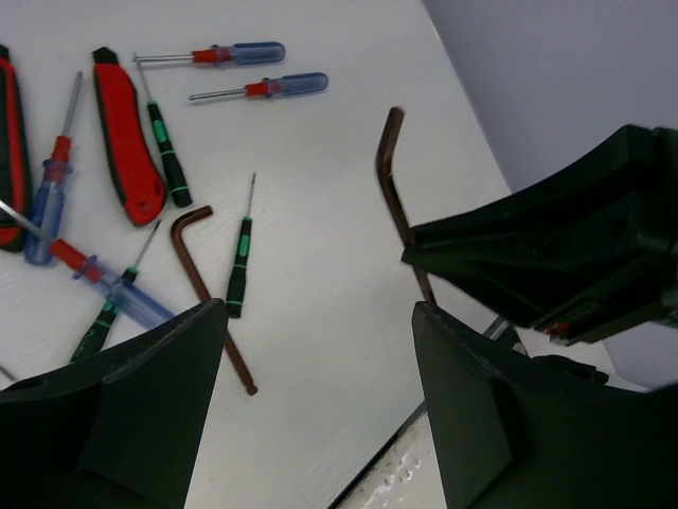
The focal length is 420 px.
- If someone who confuses left with right were asked to point at the object on the left here, which would they point at, the black-and-green screwdriver at pixel (238,275) or the blue-and-red screwdriver at pixel (50,196)?
- The black-and-green screwdriver.
- Nudging the blue-and-red screwdriver at pixel (50,196) so it sits further from the image's vertical centre line means moving it which way, left or right?
- Left.
- In top-left-origin pixel coordinates, would checking whether the y of the blue-and-red screwdriver at pixel (50,196) is below the y of the black-and-green screwdriver at pixel (238,275) numerically return true?
- Yes.
- Turning the photo upside down by spinning it 180 degrees, on which side would the brown L-shaped hex key at pixel (203,212) appear, right or left?
- Right.
- Would moving the gripper left in the camera's view bring it closer to the black-and-green screwdriver at pixel (238,275)?
- Yes.
